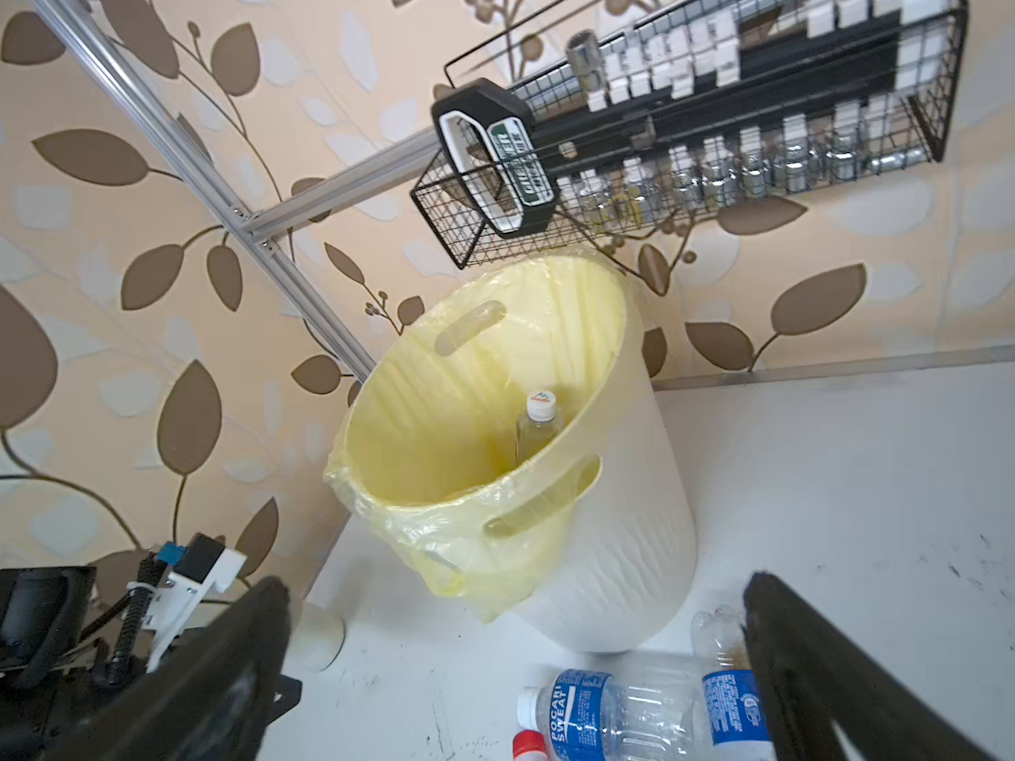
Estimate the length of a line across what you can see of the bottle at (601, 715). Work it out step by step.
Real span ≈ 15.9 cm
Edge pixels: (517, 715), (691, 715)
Span in pixels = 691 − 517 = 174 px
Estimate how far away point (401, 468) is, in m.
0.44
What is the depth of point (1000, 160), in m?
0.40
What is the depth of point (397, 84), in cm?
52.2
